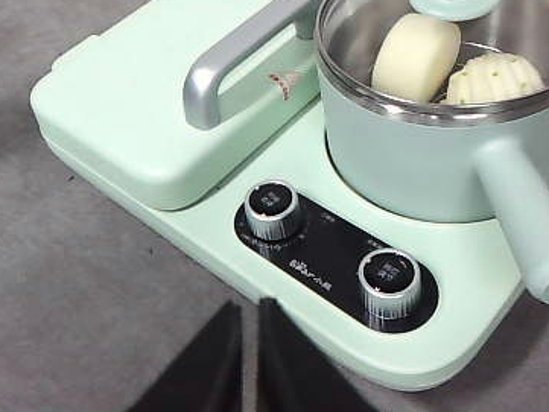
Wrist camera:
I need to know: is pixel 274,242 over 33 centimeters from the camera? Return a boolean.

True

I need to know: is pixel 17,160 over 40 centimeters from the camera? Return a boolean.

True

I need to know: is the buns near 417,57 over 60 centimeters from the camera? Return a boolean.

False

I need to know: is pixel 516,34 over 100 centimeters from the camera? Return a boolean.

False

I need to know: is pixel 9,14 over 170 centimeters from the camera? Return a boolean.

False

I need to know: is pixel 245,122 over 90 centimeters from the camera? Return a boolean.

False

